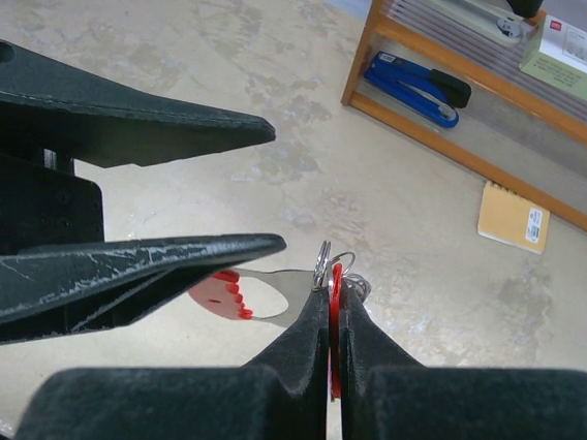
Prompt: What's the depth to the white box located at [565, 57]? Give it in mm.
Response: approx. 437 mm

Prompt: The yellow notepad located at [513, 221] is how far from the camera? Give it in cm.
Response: approx. 58 cm

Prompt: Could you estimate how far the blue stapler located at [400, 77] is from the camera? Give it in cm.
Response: approx. 58 cm

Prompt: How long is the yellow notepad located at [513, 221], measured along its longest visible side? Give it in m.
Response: approx. 0.11 m

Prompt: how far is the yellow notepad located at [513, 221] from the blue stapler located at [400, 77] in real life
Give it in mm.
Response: approx. 261 mm

